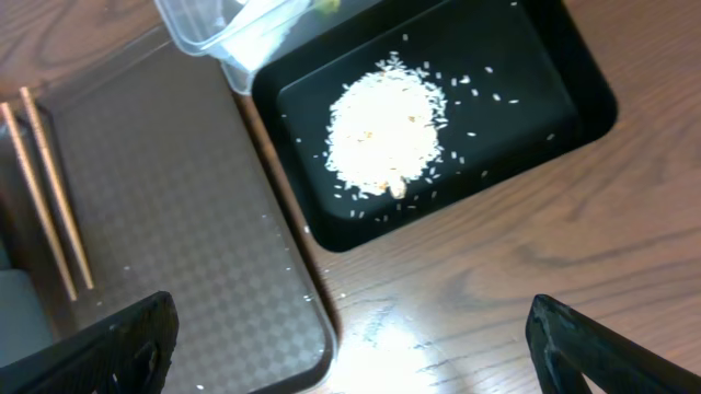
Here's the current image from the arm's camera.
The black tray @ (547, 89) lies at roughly thirty-two centimetres from the camera.
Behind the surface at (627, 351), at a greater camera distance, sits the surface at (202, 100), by thirty-one centimetres.
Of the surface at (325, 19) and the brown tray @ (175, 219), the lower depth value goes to the surface at (325, 19).
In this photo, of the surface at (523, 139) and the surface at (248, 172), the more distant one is the surface at (248, 172).
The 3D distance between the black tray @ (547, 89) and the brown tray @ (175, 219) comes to thirty-nine centimetres.
